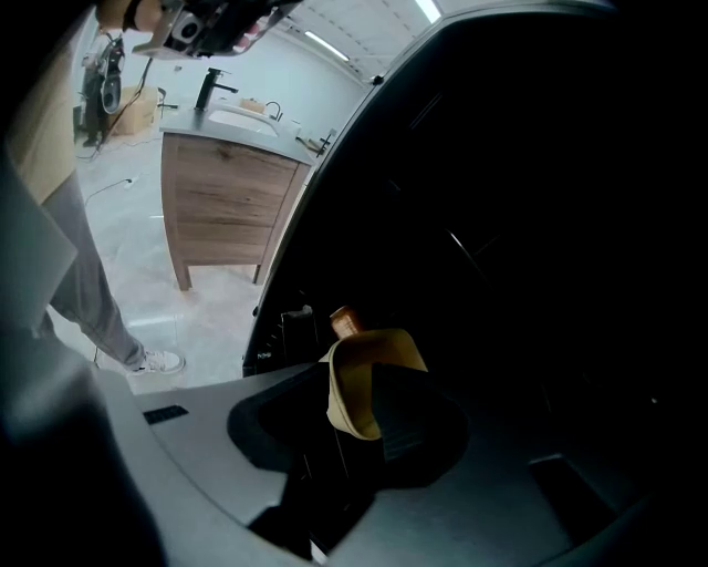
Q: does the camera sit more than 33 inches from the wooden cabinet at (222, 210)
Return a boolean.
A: False
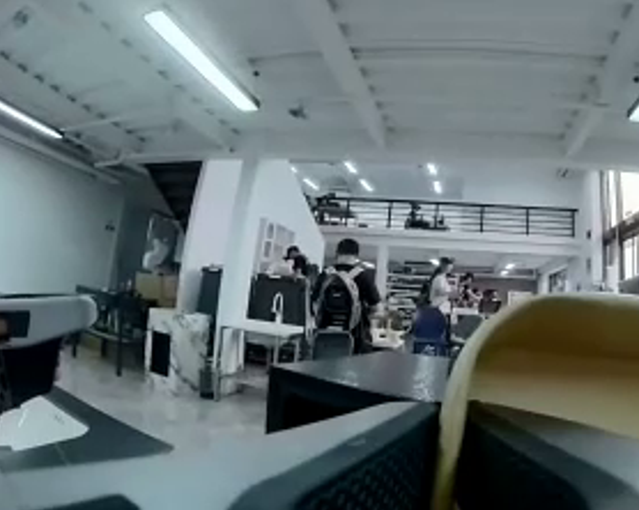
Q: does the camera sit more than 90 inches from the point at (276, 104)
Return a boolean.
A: True
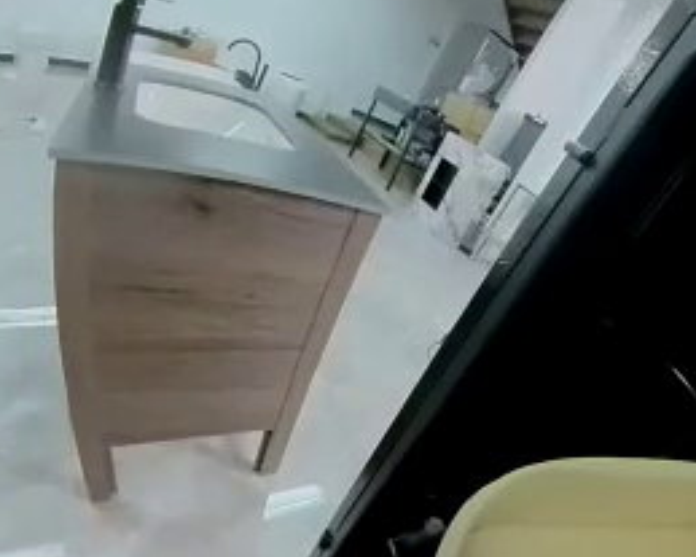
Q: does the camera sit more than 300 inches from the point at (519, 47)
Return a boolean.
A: False
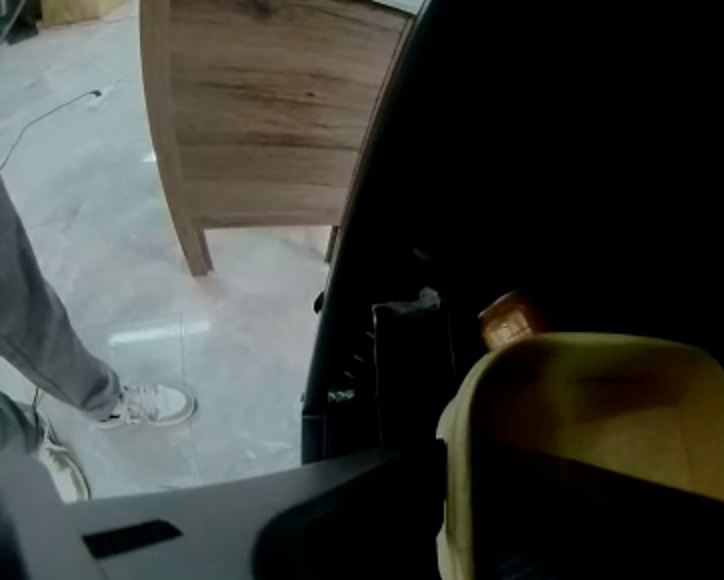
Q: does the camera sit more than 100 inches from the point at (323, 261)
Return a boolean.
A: False
